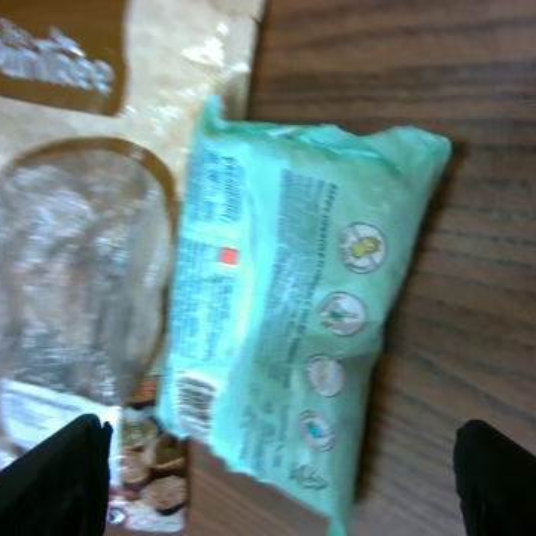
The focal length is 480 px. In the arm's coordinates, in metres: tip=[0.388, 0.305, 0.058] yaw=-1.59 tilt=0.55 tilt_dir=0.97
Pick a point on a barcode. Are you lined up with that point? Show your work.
Barcode: at (195, 392)
Where the gripper would land: (369, 372)
Offset right in the picture: about -0.063 m
Offset up in the picture: about -0.018 m
Picture right, in the arm's axes = (cos(yaw), sin(yaw)) = (cos(-1.59), sin(-1.59)) = (-0.019, -1.000)
Picture up, in the arm's axes = (-sin(yaw), cos(yaw)) = (1.000, -0.019)
Move = offset right * picture right + offset up * picture up = -0.063 * (-0.019, -1.000) + (-0.018) * (1.000, -0.019) = (-0.017, 0.063) m
Goal = tip + move = (0.388, 0.305) + (-0.017, 0.063) = (0.371, 0.368) m
Distance to move = sqrt((-0.017)^2 + 0.063^2) = 0.065 m
Lined up (within 0.02 m)? 0.065 >= 0.02, so no
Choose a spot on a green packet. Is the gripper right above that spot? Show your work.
Green packet: at (307, 194)
Where the gripper would land: (369, 372)
Offset right in the picture: about -0.015 m
Offset up in the picture: about 0.049 m
Picture right, in the arm's axes = (cos(yaw), sin(yaw)) = (cos(-1.59), sin(-1.59)) = (-0.019, -1.000)
Picture up, in the arm's axes = (-sin(yaw), cos(yaw)) = (1.000, -0.019)
Move = offset right * picture right + offset up * picture up = -0.015 * (-0.019, -1.000) + 0.049 * (1.000, -0.019) = (0.049, 0.014) m
Goal = tip + move = (0.388, 0.305) + (0.049, 0.014) = (0.437, 0.319) m
Distance to move = sqrt(0.049^2 + 0.014^2) = 0.051 m
Lined up (within 0.02 m)? 0.051 >= 0.02, so no
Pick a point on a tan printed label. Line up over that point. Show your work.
Tan printed label: at (42, 58)
Where the gripper would land: (369, 372)
Offset right in the picture: about -0.123 m
Offset up in the picture: about 0.098 m
Picture right, in the arm's axes = (cos(yaw), sin(yaw)) = (cos(-1.59), sin(-1.59)) = (-0.019, -1.000)
Picture up, in the arm's axes = (-sin(yaw), cos(yaw)) = (1.000, -0.019)
Move = offset right * picture right + offset up * picture up = -0.123 * (-0.019, -1.000) + 0.098 * (1.000, -0.019) = (0.100, 0.121) m
Goal = tip + move = (0.388, 0.305) + (0.100, 0.121) = (0.488, 0.426) m
Distance to move = sqrt(0.100^2 + 0.121^2) = 0.157 m
Lined up already (within 0.02 m)? 0.157 >= 0.02, so no
